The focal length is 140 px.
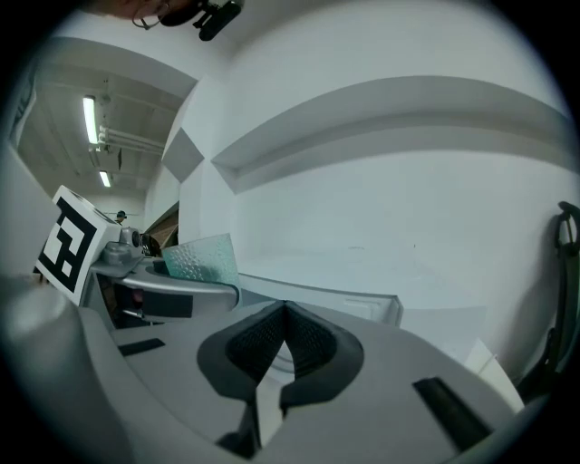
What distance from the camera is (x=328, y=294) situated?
0.514 ft

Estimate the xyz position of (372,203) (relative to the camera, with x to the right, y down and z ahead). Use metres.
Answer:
(0.245, -0.086, 0.369)

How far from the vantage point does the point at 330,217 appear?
17.18 inches

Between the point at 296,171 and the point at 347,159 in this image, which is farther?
the point at 296,171

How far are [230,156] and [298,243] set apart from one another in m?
0.512

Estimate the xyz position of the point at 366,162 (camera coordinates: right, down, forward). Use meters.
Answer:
(0.242, -0.219, 0.373)

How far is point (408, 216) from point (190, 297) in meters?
0.476

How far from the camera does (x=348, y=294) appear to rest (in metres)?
0.144

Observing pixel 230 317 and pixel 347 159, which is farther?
pixel 347 159

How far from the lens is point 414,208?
30.4 centimetres

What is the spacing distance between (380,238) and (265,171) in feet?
1.743

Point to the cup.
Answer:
(201, 258)

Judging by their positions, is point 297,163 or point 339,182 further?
point 297,163

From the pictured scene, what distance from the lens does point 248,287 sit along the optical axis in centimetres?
23.4

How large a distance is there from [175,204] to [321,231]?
1296mm

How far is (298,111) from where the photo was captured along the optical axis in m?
0.351

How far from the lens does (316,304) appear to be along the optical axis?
166 mm

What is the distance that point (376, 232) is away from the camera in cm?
36.2
